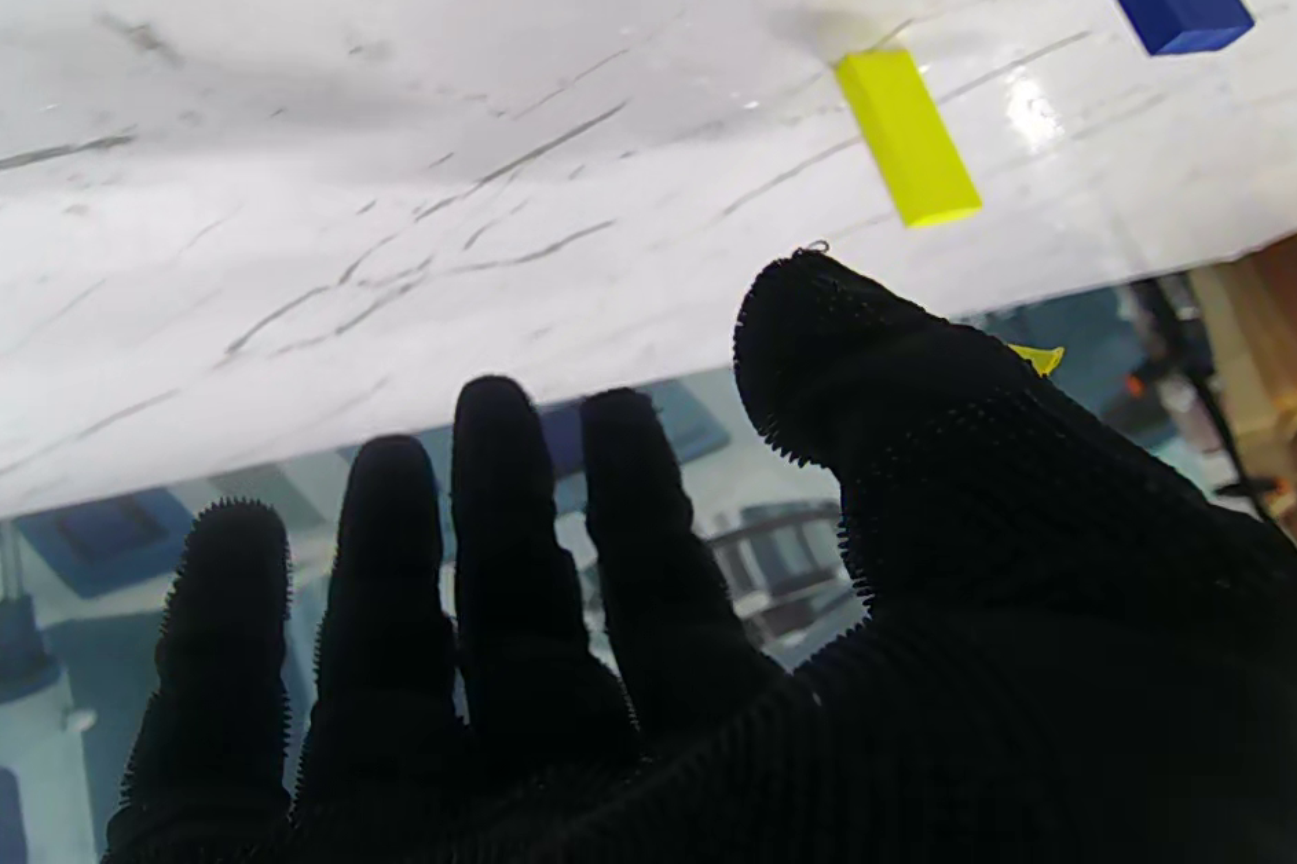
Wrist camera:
> If you stood in front of the camera looking at it, would the yellow domino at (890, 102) be on your left?
yes
> Is the right half of the image free of the yellow domino?
no
